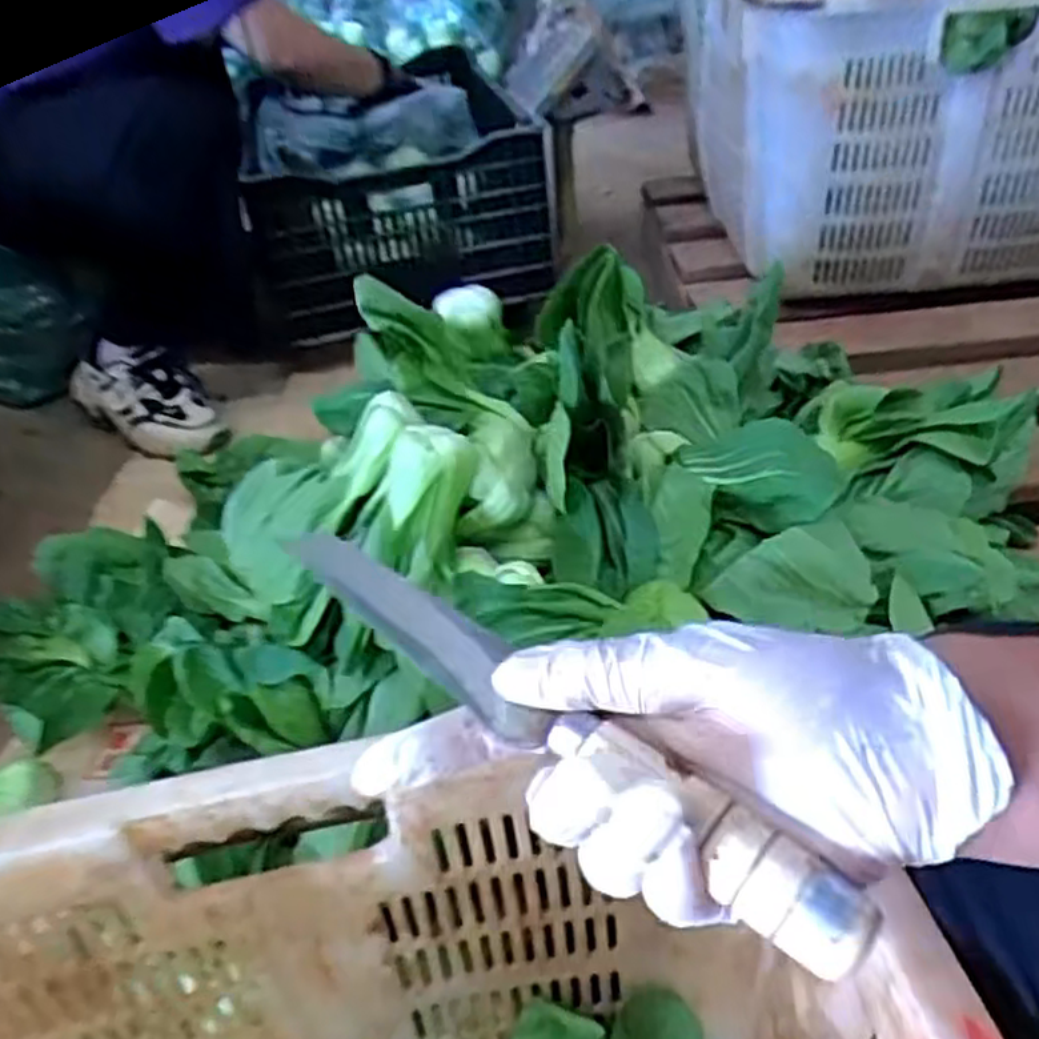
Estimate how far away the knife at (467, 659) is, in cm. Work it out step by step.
Opposite edges: (295, 555), (875, 933)
Actual size across the line of sight ≈ 19.5 cm
Apparent size = √((875 - 295)² + (933 - 555)²) = 692 px
Focal length ≈ 940 px
Depth = focal length · actual size / apparent size = 940 · 19.5 / 692 = 26.5 cm
